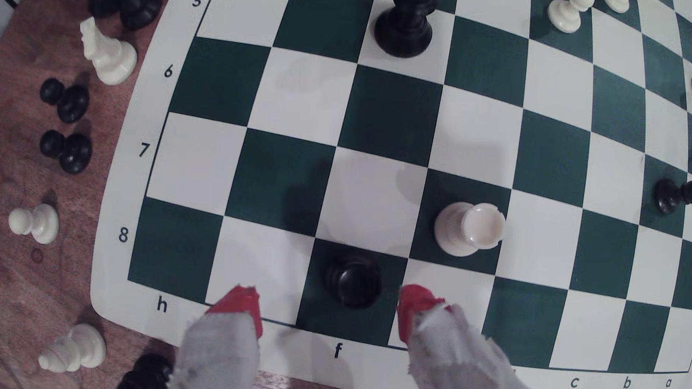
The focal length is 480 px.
**Between the spot at <243, 229> and the spot at <485, 219>, which is at greater depth?**
spot at <243, 229>

**Quick check: how far is the spot at <375, 351> from the spot at <392, 126> in centimeters?**
9

**So how far away from us is the spot at <13, 135> in this picture in centimeters?**
19

**the depth at the spot at <375, 351> in centimeters?**
18

